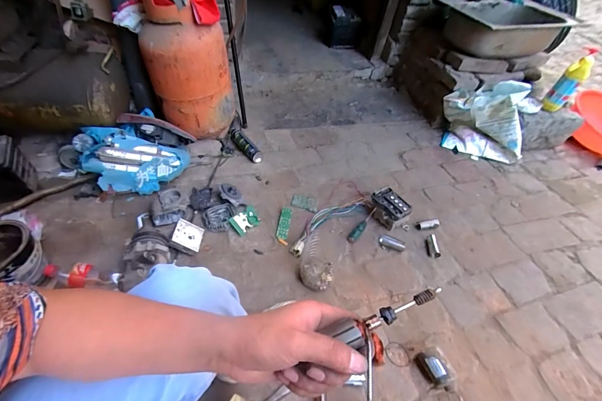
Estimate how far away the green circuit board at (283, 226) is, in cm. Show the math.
Edges: (288, 206), (281, 244)
Actual span across the view: about 13.0 cm
Apparent span = sqrt((288 - 281)^2 + (244 - 206)^2) = 39 px
Focal length: about 310 px
Depth = focal length * actual span / apparent span = 310 * 13.0 / 39 = 103.3 cm
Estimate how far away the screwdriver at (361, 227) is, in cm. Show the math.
Edges: (373, 212), (348, 242)
Actual span across the view: about 13.4 cm
Apparent span = sqrt((373 - 348)^2 + (242 - 212)^2) = 39 px
Depth = focal length * actual span / apparent span = 310 * 13.4 / 39 = 106.5 cm
